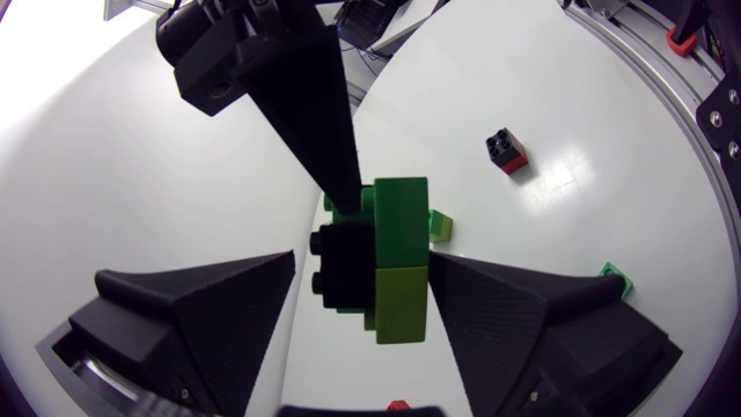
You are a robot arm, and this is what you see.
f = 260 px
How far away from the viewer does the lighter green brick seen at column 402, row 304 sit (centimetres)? Around 8.7 centimetres.
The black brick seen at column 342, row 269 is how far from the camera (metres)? About 0.090 metres.
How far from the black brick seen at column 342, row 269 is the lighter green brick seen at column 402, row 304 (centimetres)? Just about 2.5 centimetres.
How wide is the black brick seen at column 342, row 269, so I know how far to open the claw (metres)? I'd say 0.019 metres.
